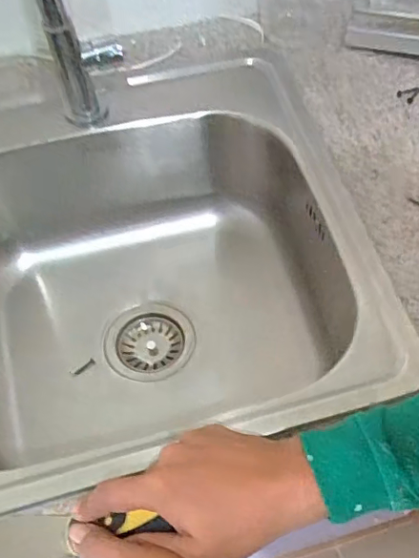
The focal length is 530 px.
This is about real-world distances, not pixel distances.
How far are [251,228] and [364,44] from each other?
260 mm

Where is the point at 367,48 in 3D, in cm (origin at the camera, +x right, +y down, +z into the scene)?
(20.2, -27.3, 70.9)

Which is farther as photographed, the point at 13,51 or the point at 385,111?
the point at 13,51

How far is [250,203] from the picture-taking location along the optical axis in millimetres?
720

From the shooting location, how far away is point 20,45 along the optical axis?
0.727 metres

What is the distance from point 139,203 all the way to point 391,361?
42.2 cm

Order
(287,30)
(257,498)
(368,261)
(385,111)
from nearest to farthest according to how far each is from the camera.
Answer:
(257,498), (368,261), (385,111), (287,30)

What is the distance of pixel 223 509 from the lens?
31.6 cm

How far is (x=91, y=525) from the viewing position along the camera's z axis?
36.5 cm

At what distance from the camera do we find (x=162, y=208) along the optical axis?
0.756 m

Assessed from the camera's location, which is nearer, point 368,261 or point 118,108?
point 368,261

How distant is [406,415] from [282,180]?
41.8 cm

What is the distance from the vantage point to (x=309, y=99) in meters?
0.672

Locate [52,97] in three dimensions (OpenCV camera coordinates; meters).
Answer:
(-0.171, -0.195, 0.703)

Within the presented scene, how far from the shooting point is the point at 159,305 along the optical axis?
0.706m

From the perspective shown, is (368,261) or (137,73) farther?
(137,73)

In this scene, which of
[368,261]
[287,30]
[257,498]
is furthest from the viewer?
[287,30]

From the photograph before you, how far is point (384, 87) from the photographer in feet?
2.210

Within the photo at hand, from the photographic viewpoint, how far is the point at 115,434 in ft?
2.003

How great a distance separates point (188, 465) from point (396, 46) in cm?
59.4

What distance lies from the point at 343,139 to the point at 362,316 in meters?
0.240

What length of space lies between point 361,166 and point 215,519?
421mm

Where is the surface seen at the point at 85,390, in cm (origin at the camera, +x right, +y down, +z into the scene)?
(-14.0, 13.6, 63.6)
